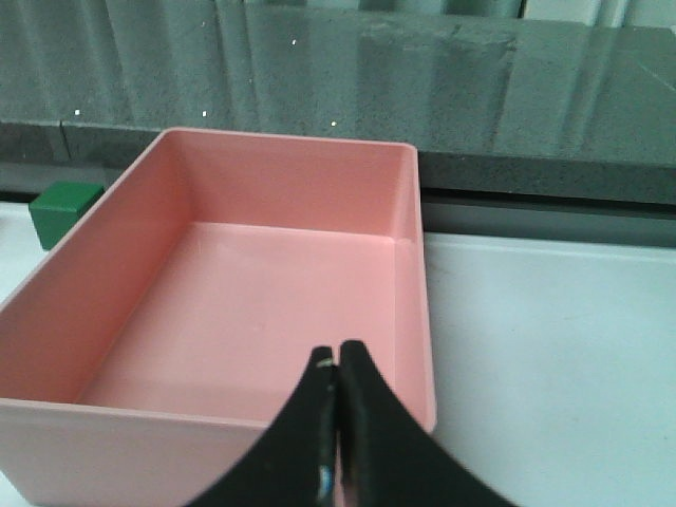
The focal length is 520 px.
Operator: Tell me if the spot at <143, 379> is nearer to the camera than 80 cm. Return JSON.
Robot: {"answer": true}
